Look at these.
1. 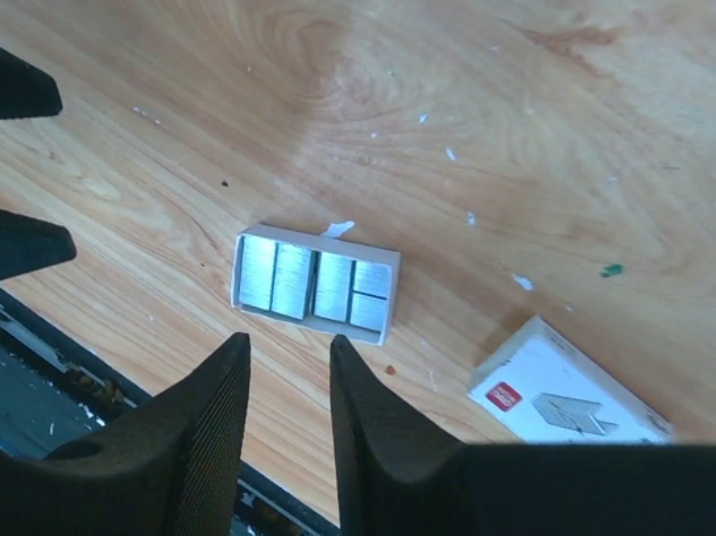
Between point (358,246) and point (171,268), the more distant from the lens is point (171,268).
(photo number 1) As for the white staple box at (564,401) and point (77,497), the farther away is the white staple box at (564,401).
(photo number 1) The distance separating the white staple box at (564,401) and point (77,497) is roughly 0.159 m.
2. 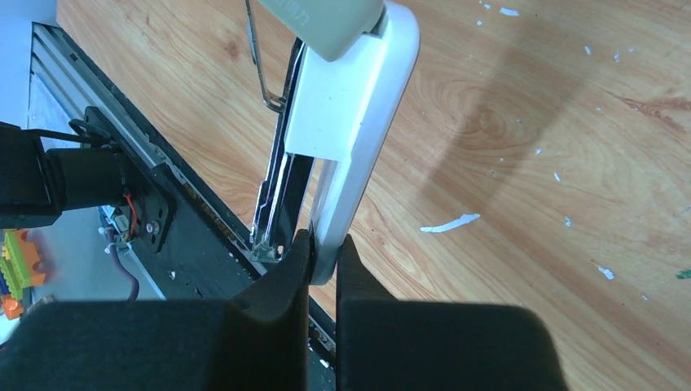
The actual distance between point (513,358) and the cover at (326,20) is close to 0.078 m.
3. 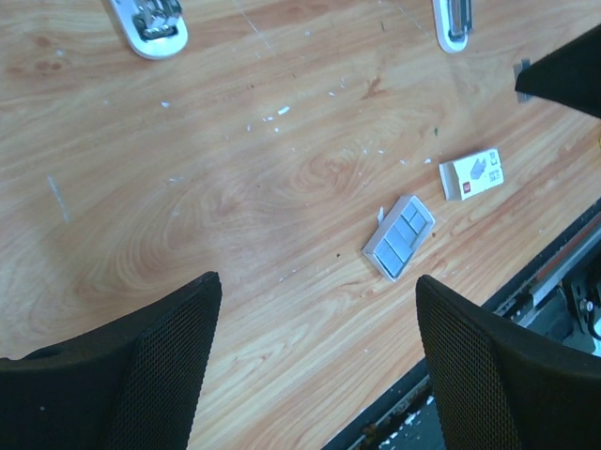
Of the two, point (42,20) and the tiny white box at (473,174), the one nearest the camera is point (42,20).
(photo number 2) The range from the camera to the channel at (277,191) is 0.118 m.
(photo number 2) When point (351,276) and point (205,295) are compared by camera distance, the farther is point (205,295).
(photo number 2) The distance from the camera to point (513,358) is 0.030 m.
